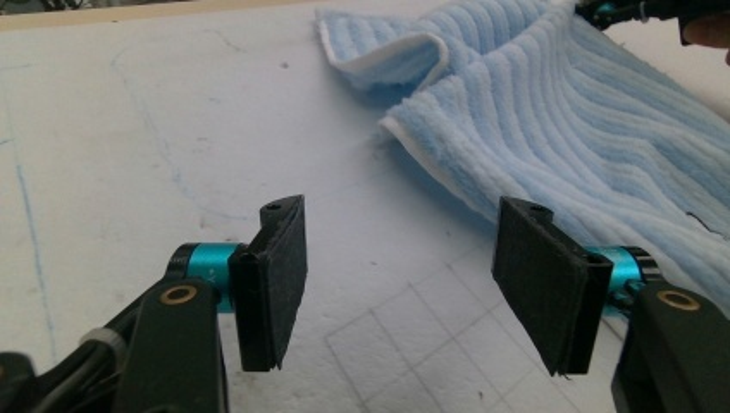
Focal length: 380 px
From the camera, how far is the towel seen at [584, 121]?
Roughly 22.5 cm
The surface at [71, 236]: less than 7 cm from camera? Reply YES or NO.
NO
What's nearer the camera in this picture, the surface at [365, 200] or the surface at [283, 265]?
The surface at [283, 265]
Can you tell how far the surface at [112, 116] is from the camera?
Roughly 18.9 cm
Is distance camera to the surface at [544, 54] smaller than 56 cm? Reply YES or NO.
YES
